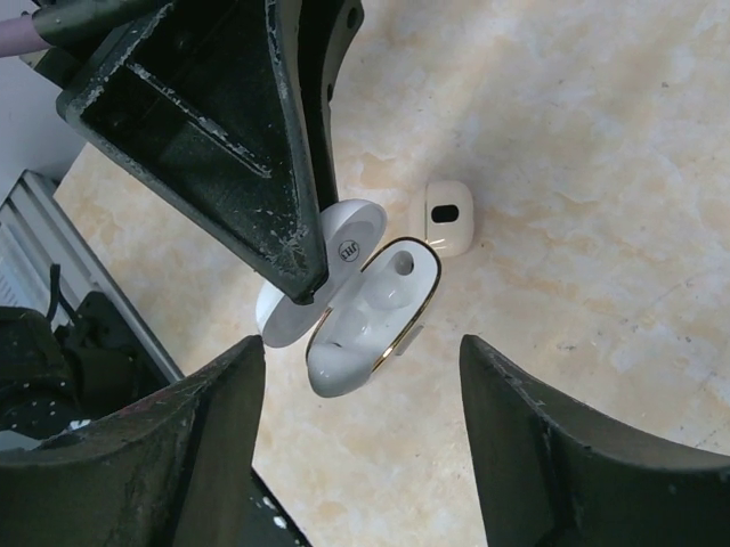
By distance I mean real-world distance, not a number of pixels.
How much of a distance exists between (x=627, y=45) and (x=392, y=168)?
179 mm

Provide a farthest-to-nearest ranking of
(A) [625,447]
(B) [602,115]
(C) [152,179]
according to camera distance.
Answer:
1. (B) [602,115]
2. (C) [152,179]
3. (A) [625,447]

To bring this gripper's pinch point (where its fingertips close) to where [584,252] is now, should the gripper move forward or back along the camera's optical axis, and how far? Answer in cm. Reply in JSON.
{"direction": "forward", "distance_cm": 16.3}

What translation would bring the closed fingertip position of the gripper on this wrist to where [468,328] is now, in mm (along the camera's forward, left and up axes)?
(188, -72, -17)

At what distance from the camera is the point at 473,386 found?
127 mm

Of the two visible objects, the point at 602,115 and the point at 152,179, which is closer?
the point at 152,179

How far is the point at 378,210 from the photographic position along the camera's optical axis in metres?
0.148

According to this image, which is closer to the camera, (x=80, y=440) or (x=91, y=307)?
(x=80, y=440)

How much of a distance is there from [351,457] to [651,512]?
0.329m

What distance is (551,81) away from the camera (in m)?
0.339

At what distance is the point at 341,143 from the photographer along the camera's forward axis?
1.331 ft

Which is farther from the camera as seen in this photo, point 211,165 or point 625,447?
point 211,165

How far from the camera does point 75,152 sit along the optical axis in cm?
61.5

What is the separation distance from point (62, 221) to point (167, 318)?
0.655 ft

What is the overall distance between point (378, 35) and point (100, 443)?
40.5cm

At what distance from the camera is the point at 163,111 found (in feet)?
0.467

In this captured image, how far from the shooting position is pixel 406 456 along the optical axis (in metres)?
0.342

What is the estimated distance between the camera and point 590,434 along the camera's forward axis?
0.252 ft

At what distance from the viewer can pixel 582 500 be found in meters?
0.064

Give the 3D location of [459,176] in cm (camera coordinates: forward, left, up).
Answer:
(35.7, -6.8, 7.1)

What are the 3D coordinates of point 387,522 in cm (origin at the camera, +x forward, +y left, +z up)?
(34.0, -1.6, -17.3)

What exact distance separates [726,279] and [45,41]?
33.3 centimetres

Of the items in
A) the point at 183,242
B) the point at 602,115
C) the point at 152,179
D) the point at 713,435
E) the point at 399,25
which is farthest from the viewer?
the point at 183,242

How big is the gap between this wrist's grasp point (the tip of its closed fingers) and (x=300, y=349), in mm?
251

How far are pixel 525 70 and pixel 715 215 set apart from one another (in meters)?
0.158

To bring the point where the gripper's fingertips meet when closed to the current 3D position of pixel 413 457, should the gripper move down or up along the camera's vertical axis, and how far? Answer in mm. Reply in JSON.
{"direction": "down", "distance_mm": 106}

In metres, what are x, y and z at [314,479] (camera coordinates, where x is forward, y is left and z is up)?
(0.369, 0.038, -0.155)
